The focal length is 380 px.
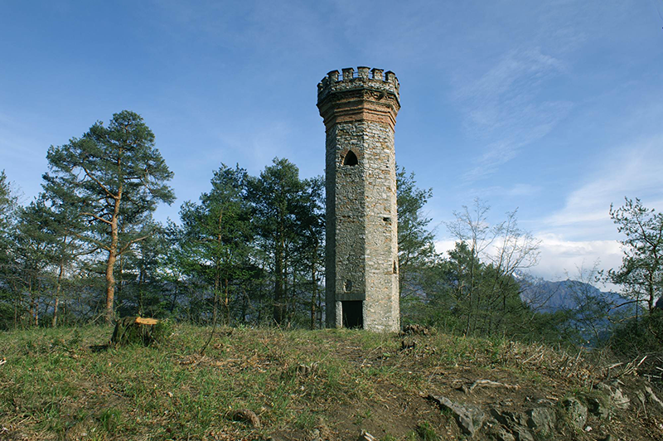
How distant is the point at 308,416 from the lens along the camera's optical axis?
4391 millimetres

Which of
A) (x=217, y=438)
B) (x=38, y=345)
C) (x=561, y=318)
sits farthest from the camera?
(x=561, y=318)

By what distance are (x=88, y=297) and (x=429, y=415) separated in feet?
56.0

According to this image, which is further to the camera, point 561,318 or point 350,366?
point 561,318

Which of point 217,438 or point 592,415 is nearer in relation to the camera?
point 217,438

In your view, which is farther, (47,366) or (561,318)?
(561,318)

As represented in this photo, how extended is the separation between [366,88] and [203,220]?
11.7 m

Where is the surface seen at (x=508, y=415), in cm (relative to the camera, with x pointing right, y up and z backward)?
(231, -254, -494)

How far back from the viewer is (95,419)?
13.1 ft

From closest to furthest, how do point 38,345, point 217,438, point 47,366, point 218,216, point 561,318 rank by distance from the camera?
1. point 217,438
2. point 47,366
3. point 38,345
4. point 561,318
5. point 218,216

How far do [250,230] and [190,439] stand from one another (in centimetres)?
1741

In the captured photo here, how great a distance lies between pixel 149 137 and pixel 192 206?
14.0 ft

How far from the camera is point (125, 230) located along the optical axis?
66.4 feet

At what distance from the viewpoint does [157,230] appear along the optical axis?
20766 mm

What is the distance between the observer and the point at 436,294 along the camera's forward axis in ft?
71.9

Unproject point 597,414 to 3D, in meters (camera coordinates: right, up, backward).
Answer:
(3.90, -2.83, -5.54)

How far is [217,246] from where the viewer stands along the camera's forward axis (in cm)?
1927

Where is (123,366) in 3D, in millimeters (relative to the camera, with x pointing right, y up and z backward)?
(-2899, -2042, -5293)

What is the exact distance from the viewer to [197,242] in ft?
62.9

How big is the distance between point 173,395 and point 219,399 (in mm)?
540

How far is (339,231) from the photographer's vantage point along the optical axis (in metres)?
13.3

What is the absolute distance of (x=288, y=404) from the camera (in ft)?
15.2

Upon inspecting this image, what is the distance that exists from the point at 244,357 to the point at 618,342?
14185mm
